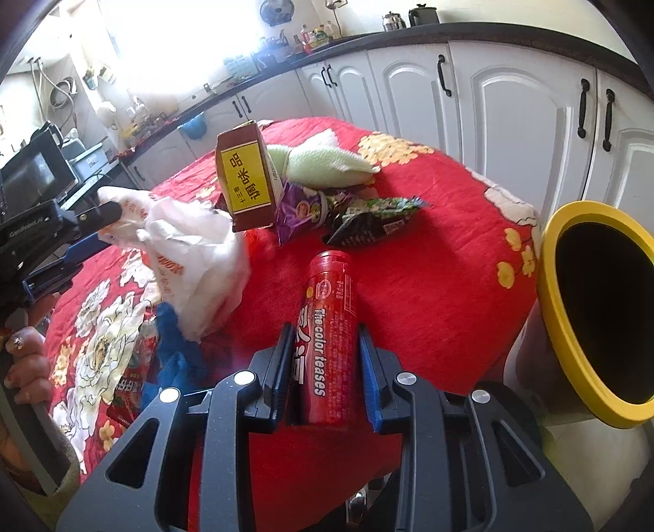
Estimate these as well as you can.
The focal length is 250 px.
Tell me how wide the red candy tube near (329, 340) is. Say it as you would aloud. Three centimetres
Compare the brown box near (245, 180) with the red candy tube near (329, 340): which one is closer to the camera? The red candy tube
